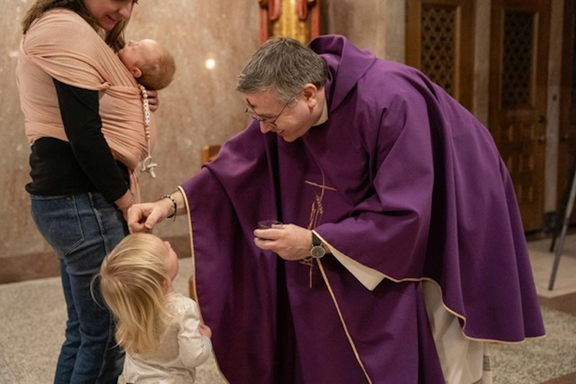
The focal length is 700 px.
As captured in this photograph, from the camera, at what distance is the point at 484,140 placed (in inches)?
78.4

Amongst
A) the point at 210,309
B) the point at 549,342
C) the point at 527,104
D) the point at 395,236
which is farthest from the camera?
the point at 527,104

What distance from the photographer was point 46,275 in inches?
191

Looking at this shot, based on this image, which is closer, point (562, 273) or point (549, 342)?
point (549, 342)

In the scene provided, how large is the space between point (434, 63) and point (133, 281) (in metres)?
3.66

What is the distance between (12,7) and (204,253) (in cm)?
313

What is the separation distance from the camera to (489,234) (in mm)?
1928

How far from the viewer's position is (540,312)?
2060mm

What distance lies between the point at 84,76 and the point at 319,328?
95cm

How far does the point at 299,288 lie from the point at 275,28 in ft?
11.4

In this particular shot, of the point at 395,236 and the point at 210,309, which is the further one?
the point at 210,309

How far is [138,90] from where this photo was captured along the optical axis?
2081 millimetres

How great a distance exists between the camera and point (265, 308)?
7.07ft

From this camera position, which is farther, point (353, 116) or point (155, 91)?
point (155, 91)

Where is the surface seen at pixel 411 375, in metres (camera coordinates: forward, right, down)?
(1.86, 0.33, 0.49)

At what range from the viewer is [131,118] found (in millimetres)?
2050

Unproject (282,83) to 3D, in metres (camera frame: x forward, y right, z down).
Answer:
(1.75, -0.01, -0.27)

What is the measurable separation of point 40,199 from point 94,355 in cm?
48

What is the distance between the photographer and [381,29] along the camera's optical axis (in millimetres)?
4628

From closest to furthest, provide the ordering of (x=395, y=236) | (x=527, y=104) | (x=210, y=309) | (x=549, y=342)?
(x=395, y=236)
(x=210, y=309)
(x=549, y=342)
(x=527, y=104)

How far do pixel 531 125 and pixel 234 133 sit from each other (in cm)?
248

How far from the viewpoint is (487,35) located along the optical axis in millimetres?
5320

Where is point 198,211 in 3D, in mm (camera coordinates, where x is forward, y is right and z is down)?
(2127, -269, 58)
